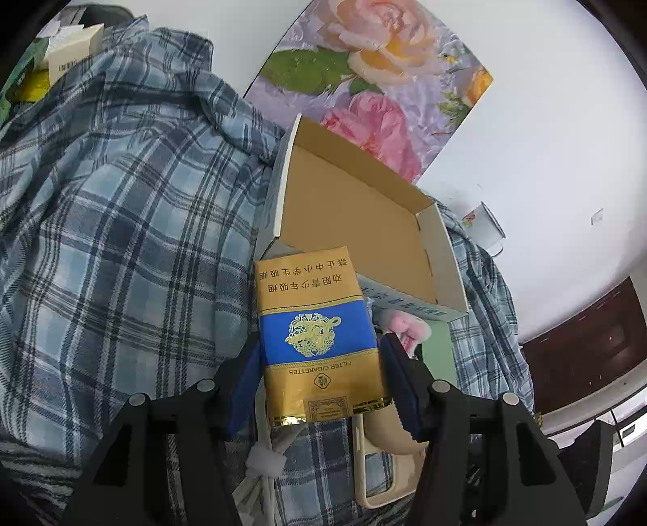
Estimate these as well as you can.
the spot at pixel 368,261-the spot at pixel 161,336 closer to camera = spot at pixel 161,336
depth of the spot at pixel 524,307 (inches) = 48
camera range to the spot at pixel 316,225 (inches) = 9
distance camera to the spot at pixel 269,143 (inches) = 9
farther of the spot at pixel 316,162 and the spot at pixel 216,155 = spot at pixel 316,162
